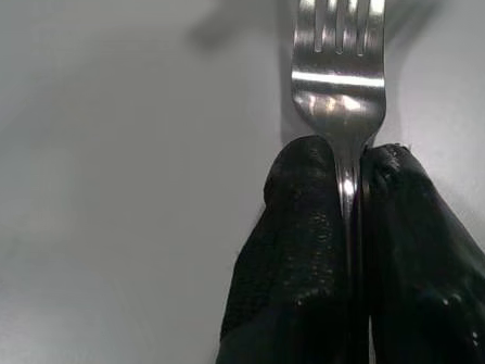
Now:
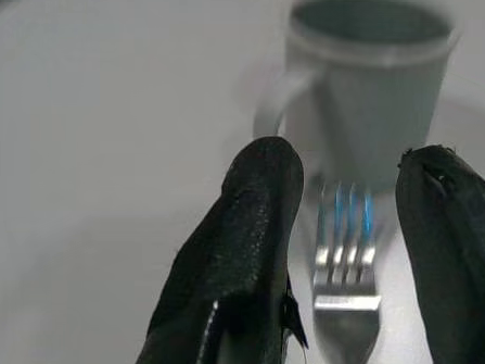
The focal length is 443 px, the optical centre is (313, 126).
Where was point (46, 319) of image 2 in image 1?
out of view
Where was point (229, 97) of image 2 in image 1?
out of view
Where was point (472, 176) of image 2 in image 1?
on the gripper
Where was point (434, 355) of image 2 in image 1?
on the gripper
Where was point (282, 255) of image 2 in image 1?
on the gripper
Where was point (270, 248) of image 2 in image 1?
on the gripper
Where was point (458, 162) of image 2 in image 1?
on the gripper
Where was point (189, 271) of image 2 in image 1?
on the gripper
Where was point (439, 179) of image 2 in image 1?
on the gripper
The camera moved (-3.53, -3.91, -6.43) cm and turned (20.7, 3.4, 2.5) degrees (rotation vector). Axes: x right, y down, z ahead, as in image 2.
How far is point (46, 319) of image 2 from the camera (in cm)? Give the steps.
Match in image 1: out of view, so can't triangulate
Depth by eye ≈ 16.0 cm
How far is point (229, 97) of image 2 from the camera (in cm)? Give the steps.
Match in image 1: out of view, so can't triangulate
Depth by eye ≈ 28.2 cm
